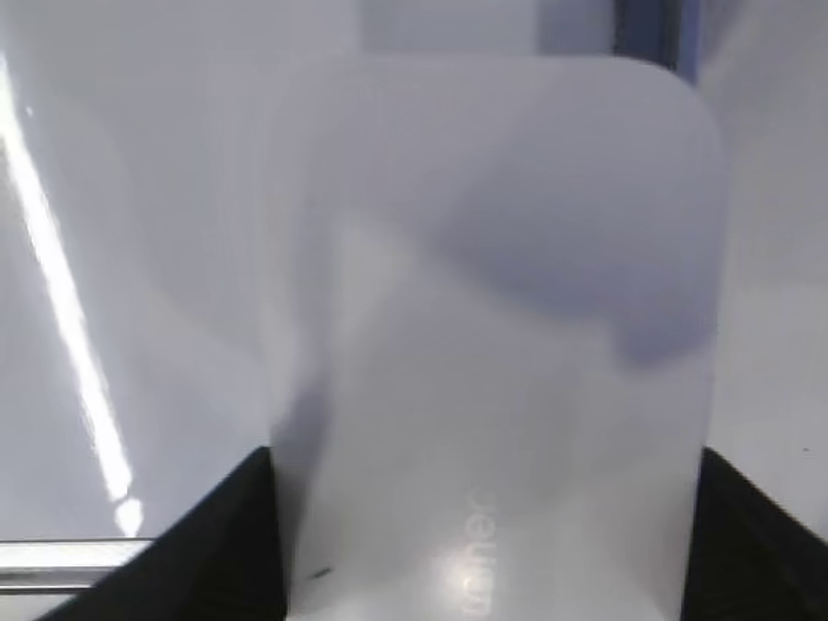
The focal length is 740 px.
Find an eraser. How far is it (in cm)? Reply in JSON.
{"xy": [491, 349], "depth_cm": 9.9}
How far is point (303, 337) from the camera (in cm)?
9.9
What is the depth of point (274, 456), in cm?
10.5
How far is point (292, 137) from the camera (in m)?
0.092
